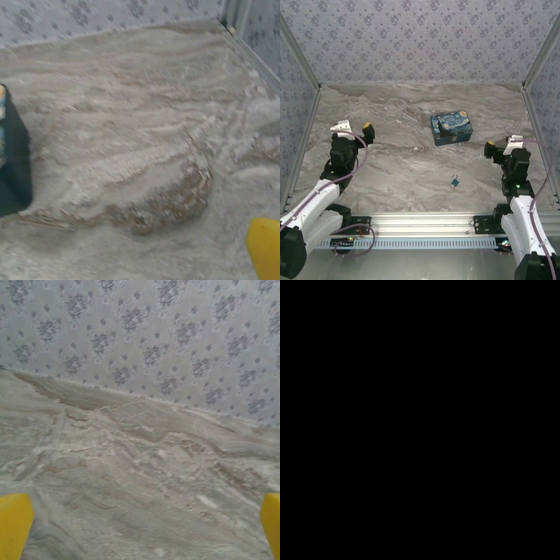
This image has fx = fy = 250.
Where along the depth axis is the spot at pixel (223, 65), counting from the camera? No need to be exact.

407 mm

What's the z-distance of the spot at pixel (4, 177) from the camera? No need to be exact.

206 mm

Which is nearer to us in this shot, the spot at pixel (4, 123) or the spot at pixel (102, 23)?

the spot at pixel (4, 123)

Checking: how far is the spot at pixel (215, 122) from my camera right now? No need to be exact.

325 mm

Camera distance of the spot at pixel (198, 218)? No need to be exact.

242 mm

what is distance between the spot at pixel (78, 266) and the spot at pixel (215, 122)
No need to be exact.

227 mm

The spot at pixel (198, 218) is how far from the spot at pixel (102, 23)? No need to be exact.

444 mm

Guess how far the spot at pixel (78, 266) is from the lens. No need to be exact.

216 mm

